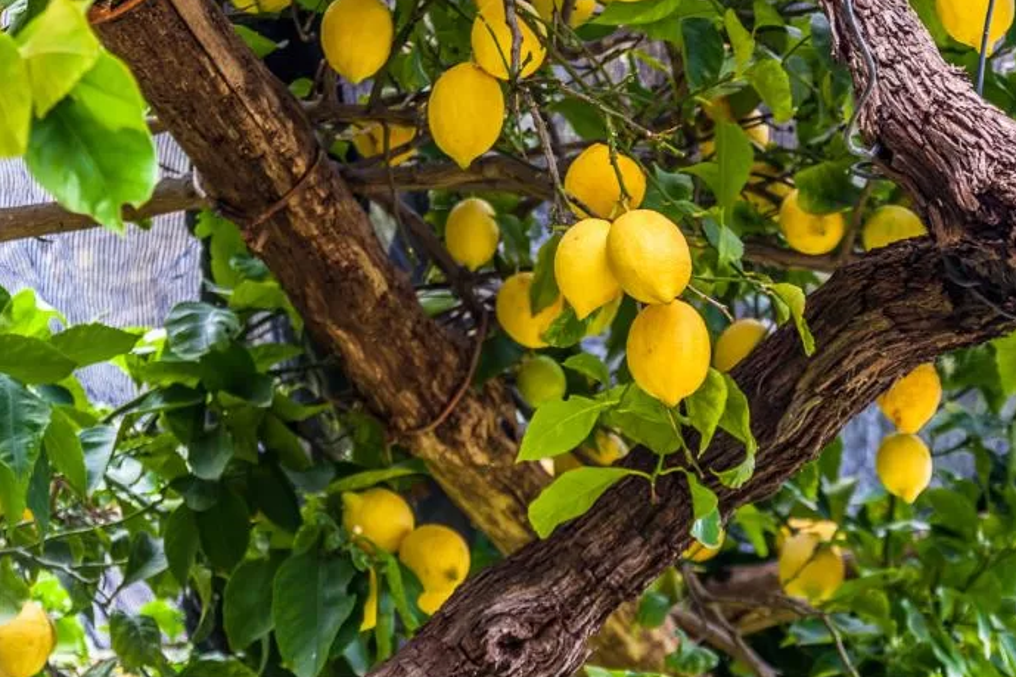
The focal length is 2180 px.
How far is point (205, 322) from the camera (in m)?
2.224
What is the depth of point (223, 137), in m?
1.946
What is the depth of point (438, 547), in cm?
217.5
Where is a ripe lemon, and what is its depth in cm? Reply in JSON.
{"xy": [465, 112], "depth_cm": 183.3}
